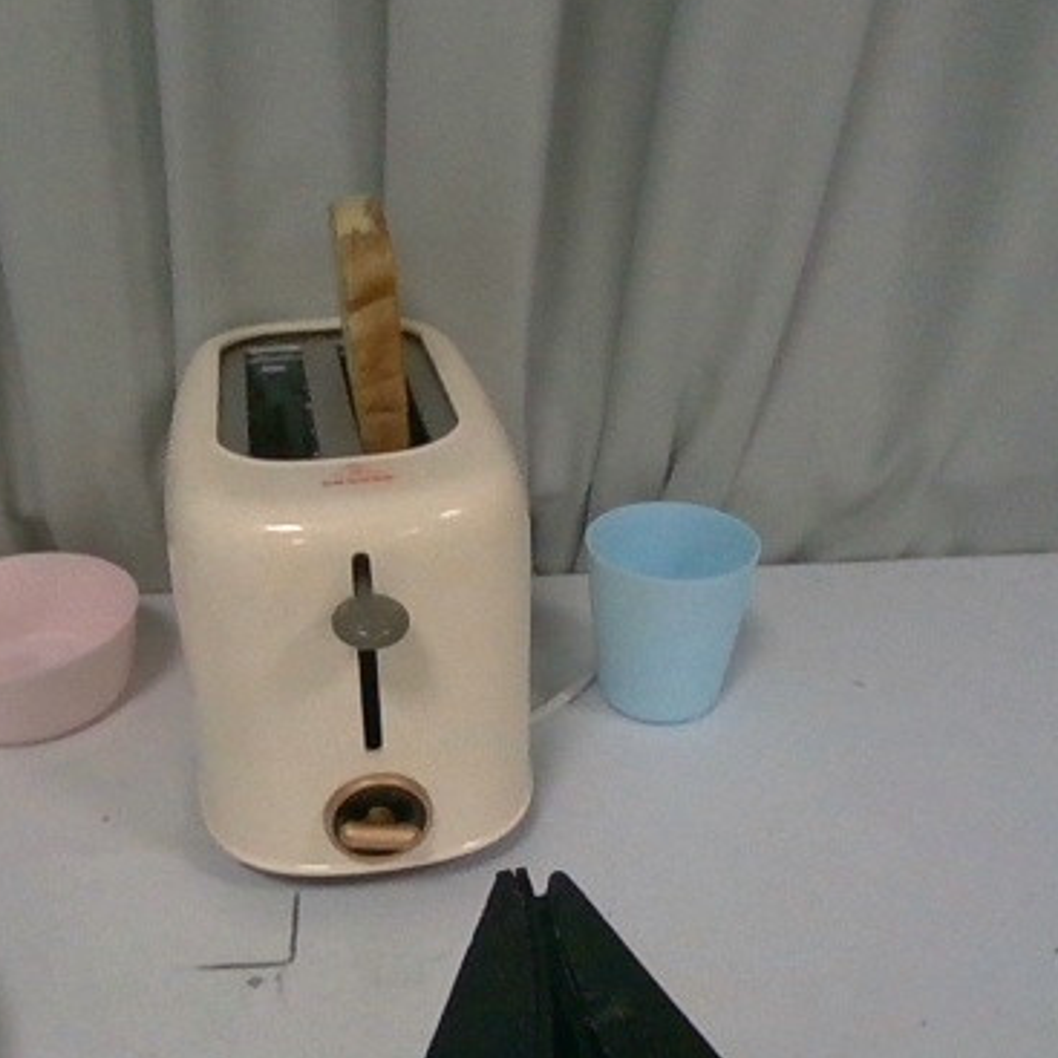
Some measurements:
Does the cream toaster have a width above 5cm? Yes.
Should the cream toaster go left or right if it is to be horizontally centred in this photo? Right.
